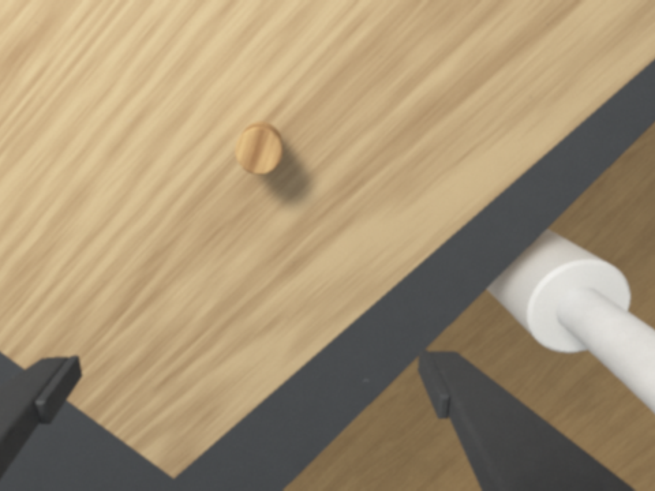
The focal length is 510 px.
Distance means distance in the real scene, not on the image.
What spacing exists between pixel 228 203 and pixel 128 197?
83 mm

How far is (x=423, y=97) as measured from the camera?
0.408m

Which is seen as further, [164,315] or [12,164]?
[164,315]

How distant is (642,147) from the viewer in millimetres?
1390

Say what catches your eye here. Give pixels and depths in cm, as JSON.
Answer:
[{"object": "cylinder", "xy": [259, 147], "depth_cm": 36.1}]

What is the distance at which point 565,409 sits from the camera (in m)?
1.641

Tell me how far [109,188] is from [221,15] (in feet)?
0.539

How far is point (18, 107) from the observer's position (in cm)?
37.9

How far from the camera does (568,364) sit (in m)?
1.588

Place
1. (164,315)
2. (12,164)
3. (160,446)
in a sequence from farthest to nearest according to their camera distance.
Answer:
(160,446) > (164,315) > (12,164)

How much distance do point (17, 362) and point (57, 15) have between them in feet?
1.002

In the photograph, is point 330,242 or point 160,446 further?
point 160,446

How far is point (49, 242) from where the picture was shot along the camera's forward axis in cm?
41.6

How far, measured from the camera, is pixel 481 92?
16.20 inches

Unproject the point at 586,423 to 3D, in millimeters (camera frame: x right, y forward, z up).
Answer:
(812, 1665, -562)

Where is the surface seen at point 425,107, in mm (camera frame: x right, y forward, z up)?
(77, 411, 110)

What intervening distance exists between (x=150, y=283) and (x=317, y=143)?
0.189m

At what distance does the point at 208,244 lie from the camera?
0.430 m
